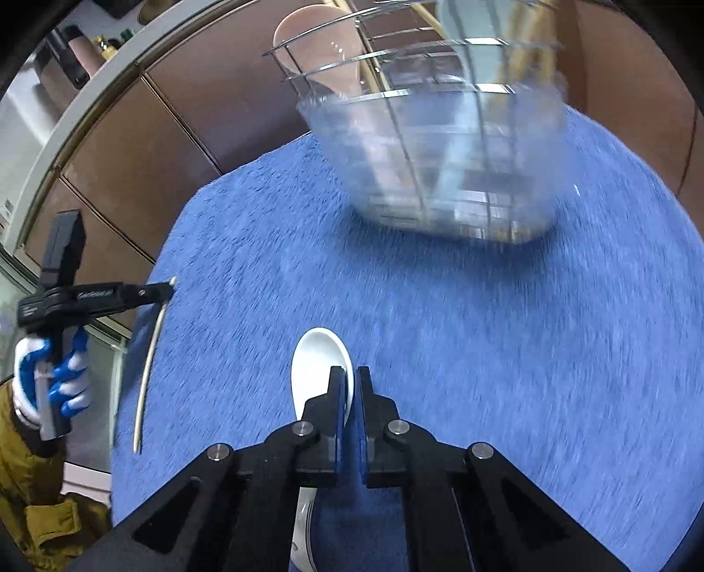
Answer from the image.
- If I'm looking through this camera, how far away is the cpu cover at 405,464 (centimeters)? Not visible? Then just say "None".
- None
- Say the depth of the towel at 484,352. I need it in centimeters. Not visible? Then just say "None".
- Around 12.7 cm.
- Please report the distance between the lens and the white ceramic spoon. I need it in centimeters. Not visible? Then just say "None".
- Around 14.8 cm.
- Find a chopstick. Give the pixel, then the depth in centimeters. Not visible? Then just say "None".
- 147,364, 21.5 cm
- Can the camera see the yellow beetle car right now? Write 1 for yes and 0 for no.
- 0
